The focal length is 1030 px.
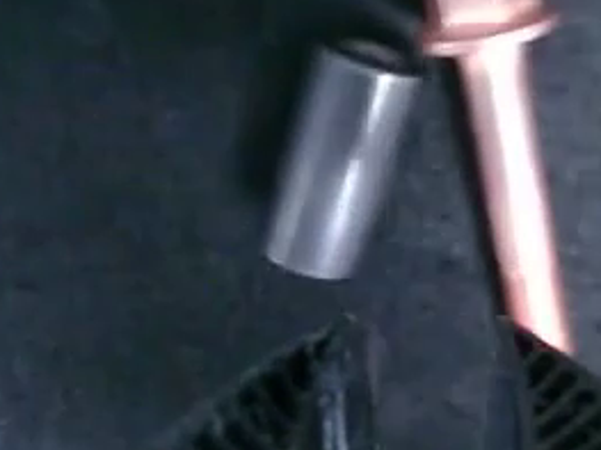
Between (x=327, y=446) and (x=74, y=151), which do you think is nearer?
(x=327, y=446)

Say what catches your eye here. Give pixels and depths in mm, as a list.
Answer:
- short grey metal sleeve [343,156]: 171 mm
- long copper hex-head bolt [501,147]: 165 mm

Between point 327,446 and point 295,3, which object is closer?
point 327,446

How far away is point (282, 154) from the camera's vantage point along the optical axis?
0.182 meters

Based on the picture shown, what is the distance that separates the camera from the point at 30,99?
188 mm

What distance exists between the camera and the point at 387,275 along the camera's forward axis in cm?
18.7

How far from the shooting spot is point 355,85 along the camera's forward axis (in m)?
0.167

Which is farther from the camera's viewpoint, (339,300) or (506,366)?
(339,300)

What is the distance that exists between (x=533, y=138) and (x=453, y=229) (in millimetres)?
23

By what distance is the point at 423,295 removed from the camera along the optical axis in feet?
0.612

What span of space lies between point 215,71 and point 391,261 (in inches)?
1.79

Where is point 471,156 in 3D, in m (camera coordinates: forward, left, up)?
(0.175, -0.029, 0.012)

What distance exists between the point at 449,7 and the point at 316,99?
0.091 ft

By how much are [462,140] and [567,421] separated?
73mm

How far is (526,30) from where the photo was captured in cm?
15.6

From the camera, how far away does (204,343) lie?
7.89 inches

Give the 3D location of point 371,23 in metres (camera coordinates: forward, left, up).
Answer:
(0.170, -0.012, 0.033)

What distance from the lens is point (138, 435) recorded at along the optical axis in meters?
0.212
